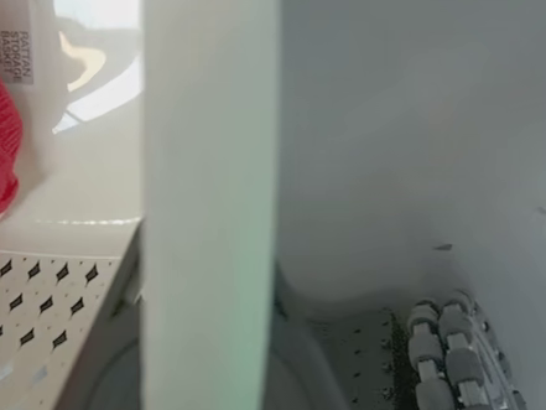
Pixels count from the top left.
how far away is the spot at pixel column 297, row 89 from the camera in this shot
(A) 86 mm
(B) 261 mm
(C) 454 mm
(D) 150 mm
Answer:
(C) 454 mm
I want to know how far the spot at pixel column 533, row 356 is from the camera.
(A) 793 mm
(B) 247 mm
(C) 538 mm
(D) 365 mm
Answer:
(C) 538 mm
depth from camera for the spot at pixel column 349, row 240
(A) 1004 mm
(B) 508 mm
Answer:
(B) 508 mm
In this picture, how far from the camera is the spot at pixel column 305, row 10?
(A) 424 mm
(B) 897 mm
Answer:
(A) 424 mm
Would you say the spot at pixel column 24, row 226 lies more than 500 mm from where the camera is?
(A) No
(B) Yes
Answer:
(A) No
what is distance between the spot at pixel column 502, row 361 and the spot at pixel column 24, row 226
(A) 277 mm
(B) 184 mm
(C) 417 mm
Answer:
(C) 417 mm
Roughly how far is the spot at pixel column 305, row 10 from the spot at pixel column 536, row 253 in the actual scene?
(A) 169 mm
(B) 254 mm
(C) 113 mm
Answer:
(B) 254 mm
